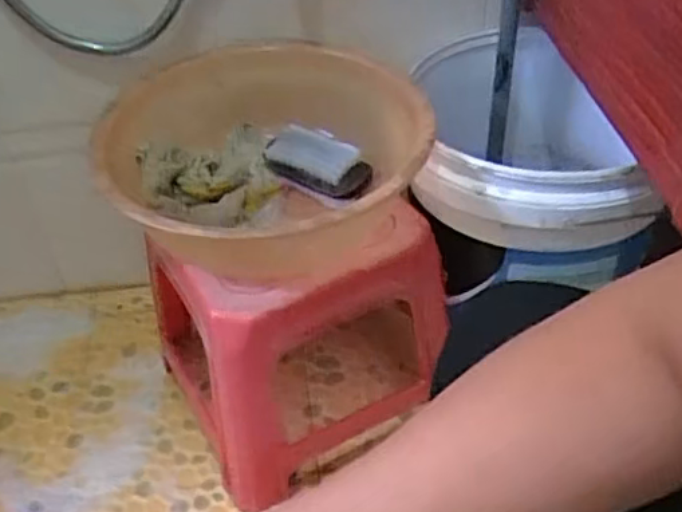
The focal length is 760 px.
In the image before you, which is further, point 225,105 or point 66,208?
point 66,208

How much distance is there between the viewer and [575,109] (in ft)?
3.16

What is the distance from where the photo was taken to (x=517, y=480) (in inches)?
12.41

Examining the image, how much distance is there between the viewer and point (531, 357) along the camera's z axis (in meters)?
0.34

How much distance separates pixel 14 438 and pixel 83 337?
17.7cm

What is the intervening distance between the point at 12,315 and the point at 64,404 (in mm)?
201

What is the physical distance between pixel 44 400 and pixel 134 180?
40.7 cm

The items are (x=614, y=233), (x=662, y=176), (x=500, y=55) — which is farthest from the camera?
(x=500, y=55)

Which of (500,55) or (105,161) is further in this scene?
(500,55)

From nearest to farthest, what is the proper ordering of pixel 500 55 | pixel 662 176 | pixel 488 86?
pixel 662 176 < pixel 500 55 < pixel 488 86

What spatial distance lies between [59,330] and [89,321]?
0.143 feet

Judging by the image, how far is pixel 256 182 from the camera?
0.83 m

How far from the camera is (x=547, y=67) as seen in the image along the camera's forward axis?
93.3 centimetres

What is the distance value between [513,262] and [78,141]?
22.11 inches

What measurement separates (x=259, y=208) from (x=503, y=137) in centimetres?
35.0

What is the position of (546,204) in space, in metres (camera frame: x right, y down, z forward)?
(0.190, -0.048, 0.722)

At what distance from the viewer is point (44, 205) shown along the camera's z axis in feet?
3.42

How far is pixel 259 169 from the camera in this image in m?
0.84

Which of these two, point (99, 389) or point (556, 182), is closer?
point (556, 182)

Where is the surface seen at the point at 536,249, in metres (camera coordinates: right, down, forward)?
(0.196, -0.006, 0.779)

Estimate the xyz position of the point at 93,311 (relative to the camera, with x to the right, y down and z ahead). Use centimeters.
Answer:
(-36.8, 8.2, 110.2)

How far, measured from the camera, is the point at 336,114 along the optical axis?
0.84 m

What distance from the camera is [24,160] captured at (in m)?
0.97
